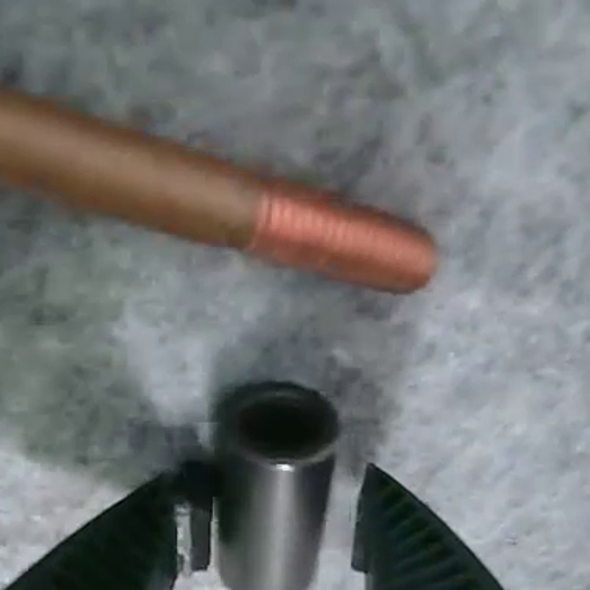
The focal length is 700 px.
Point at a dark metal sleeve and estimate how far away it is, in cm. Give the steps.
Pixel: (277, 497)
Edge pixels: (216, 493), (328, 495)
Apparent span = sqrt((328 - 216)^2 + (495 - 493)^2) = 112 px
True span ≈ 1.7 cm
Distance = focal length * true span / apparent span = 700 * 1.7 / 112 = 10.6 cm
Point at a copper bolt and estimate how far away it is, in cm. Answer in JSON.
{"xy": [97, 165], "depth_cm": 7.6}
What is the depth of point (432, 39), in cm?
8.5
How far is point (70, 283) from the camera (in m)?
0.094
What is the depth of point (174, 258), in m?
0.095
